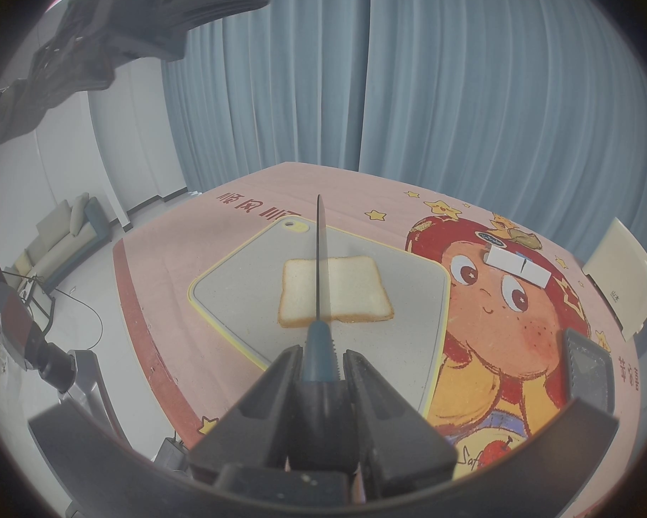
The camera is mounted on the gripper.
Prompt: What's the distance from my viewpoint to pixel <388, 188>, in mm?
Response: approx. 413 millimetres

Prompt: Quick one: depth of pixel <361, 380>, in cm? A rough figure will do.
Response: approx. 7 centimetres

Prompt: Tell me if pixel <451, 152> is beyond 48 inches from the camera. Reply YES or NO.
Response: NO

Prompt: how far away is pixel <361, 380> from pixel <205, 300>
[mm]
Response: approx. 179 millimetres

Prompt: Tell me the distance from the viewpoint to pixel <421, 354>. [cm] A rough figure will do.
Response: approx. 13 centimetres

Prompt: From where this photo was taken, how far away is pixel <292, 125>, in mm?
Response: approx. 1046 millimetres

